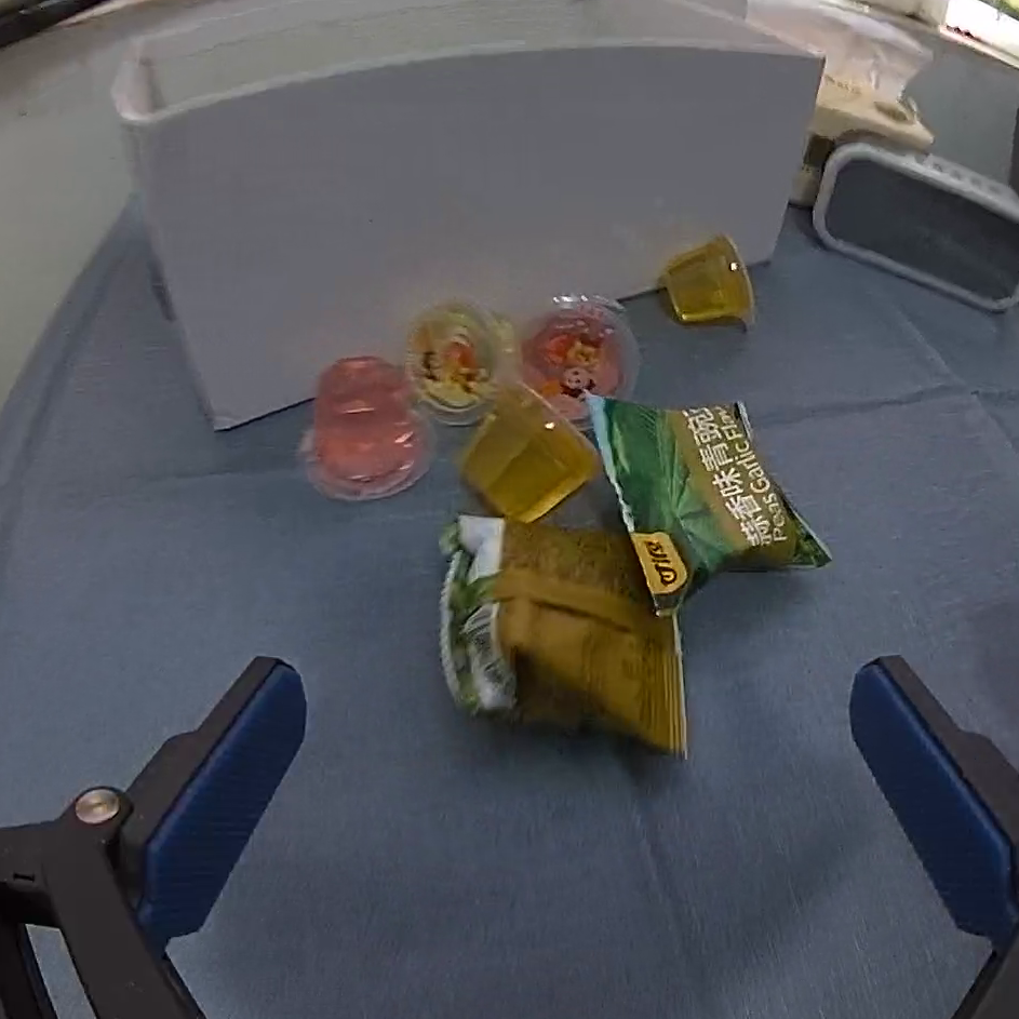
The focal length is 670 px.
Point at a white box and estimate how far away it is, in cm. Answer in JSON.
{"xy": [465, 186], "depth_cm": 20.8}
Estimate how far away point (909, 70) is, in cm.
33.7
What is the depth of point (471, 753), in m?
0.16
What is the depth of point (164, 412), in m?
0.22
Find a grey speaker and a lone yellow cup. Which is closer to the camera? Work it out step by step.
Grey speaker: at (930, 236), depth ≈ 32.4 cm
Lone yellow cup: at (708, 279), depth ≈ 27.3 cm
Compare the depths: 27.3 < 32.4
Closer: lone yellow cup
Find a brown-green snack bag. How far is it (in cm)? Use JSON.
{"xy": [582, 637], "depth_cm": 15.9}
